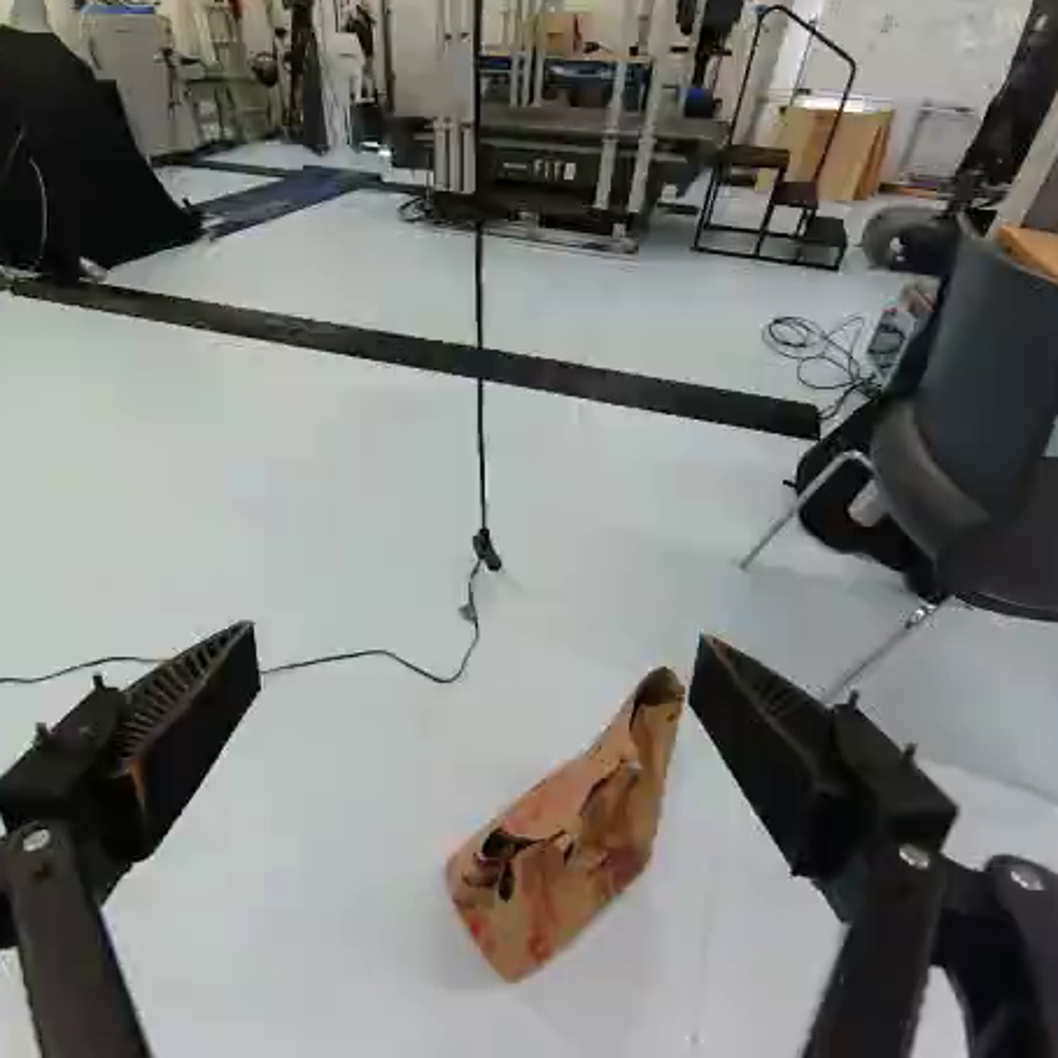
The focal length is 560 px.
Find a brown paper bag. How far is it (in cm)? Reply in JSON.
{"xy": [537, 872], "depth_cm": 70.7}
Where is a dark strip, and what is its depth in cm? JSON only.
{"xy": [656, 395], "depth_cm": 211.5}
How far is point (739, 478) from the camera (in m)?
1.713
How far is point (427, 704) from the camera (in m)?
1.102
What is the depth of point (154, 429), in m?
1.828
